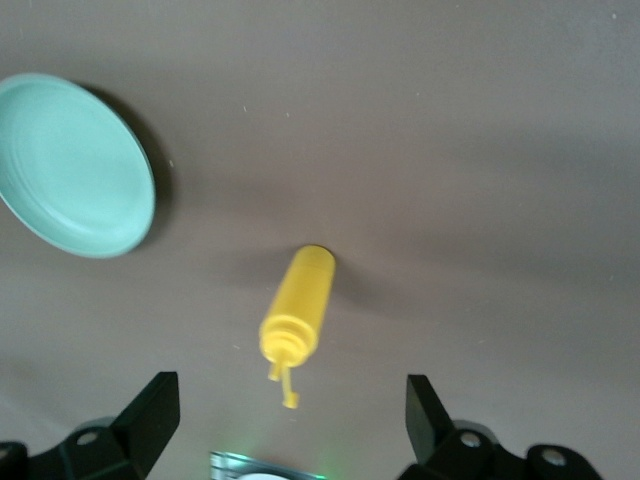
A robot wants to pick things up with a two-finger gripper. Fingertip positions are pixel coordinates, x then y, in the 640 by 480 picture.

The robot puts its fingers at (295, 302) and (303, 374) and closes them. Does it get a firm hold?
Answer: Yes

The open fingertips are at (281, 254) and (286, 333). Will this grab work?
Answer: No

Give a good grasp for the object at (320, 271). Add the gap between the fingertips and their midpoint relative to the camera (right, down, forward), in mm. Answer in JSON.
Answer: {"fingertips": [[248, 307], [322, 372]], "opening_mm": 86, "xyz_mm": [-30, 83, 322]}

